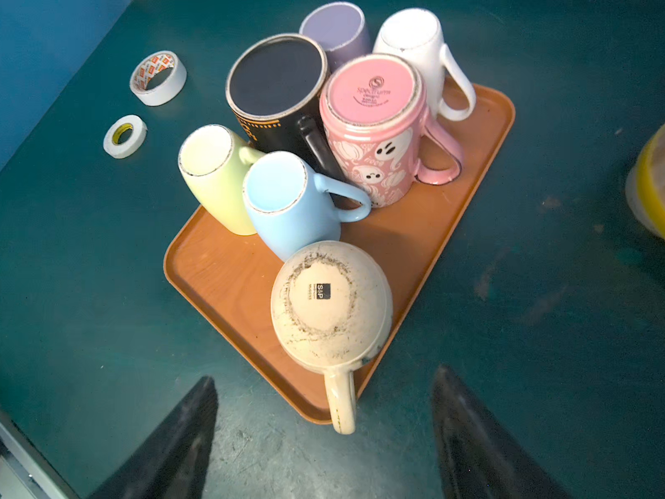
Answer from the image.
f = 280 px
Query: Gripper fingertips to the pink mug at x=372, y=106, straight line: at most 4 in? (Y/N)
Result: N
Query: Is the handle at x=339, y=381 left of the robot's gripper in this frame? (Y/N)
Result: N
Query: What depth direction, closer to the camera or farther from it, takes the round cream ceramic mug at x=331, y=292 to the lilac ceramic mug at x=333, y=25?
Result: farther
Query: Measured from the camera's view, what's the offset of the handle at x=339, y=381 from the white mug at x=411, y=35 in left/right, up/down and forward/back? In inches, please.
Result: left by 2.8 in, then down by 10.4 in, then back by 2.0 in
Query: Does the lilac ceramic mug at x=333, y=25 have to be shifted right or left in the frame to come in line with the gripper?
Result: left
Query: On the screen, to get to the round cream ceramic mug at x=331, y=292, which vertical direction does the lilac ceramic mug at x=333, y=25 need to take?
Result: down
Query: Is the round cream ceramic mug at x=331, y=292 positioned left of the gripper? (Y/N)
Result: N
